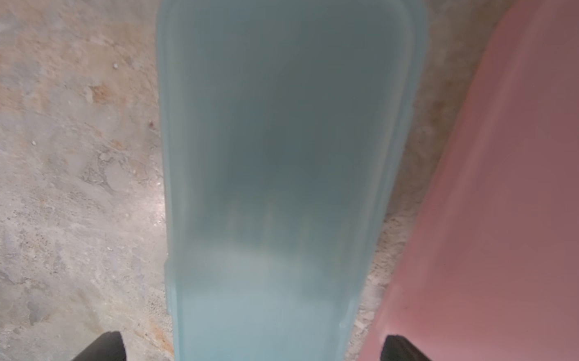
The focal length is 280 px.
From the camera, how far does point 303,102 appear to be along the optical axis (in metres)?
0.096

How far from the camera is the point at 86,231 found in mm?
121

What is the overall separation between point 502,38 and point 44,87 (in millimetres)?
156

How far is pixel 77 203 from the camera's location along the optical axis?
116mm

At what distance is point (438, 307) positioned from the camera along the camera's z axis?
0.392ft

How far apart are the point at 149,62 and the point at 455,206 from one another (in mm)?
118

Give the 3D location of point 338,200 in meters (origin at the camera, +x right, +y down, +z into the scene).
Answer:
(0.018, 0.008, 0.109)

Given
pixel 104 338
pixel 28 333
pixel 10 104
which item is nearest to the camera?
pixel 104 338

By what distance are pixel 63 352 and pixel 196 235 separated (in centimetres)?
13.2

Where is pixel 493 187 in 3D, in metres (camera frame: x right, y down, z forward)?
(0.066, 0.002, 0.101)

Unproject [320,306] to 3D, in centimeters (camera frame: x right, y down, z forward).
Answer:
(1.3, 5.4, 12.7)

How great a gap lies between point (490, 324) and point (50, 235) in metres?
0.201

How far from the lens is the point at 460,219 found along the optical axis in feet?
0.348

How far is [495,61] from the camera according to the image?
0.089 m

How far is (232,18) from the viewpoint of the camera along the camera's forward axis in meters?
0.088

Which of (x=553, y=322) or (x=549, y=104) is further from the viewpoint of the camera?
(x=553, y=322)

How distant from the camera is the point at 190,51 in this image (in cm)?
9.2

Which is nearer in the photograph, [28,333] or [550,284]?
[550,284]

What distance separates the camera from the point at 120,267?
0.128 m

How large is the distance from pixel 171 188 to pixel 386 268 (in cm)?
9.4

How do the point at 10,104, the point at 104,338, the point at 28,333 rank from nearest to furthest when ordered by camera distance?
the point at 104,338 → the point at 10,104 → the point at 28,333

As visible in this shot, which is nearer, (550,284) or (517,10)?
(517,10)
